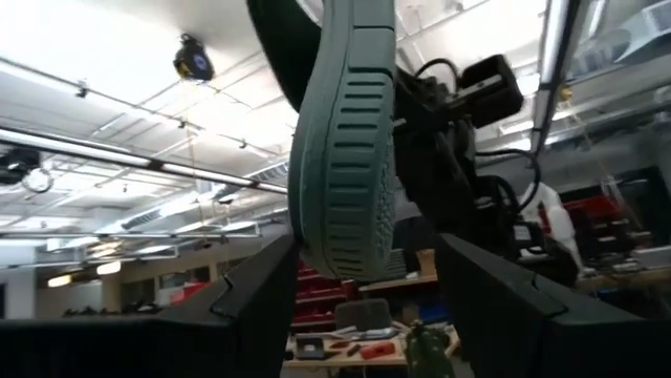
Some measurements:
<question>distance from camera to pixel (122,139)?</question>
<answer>3828 mm</answer>
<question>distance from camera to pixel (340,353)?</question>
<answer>2341 mm</answer>
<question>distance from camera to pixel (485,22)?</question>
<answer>3175 mm</answer>
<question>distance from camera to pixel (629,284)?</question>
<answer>2026 mm</answer>
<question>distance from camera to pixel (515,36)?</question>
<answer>3443 mm</answer>
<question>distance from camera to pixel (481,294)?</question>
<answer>79 mm</answer>
